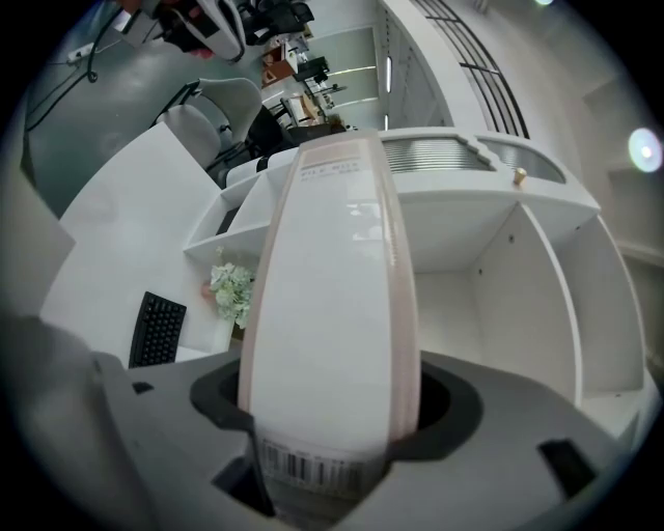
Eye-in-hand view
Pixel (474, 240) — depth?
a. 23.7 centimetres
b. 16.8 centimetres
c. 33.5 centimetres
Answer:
a
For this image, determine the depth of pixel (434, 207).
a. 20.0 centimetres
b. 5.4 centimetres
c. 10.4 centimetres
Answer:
a
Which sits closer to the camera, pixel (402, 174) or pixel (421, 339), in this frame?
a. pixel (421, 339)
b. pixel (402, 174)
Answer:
b
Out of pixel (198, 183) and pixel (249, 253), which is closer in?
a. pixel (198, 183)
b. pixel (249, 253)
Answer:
b
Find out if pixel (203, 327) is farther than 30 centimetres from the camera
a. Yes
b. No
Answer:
a
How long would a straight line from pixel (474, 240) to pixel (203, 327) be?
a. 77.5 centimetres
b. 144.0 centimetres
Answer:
a
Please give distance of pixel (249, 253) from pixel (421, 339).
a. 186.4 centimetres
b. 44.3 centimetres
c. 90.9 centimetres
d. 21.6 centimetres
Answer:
b
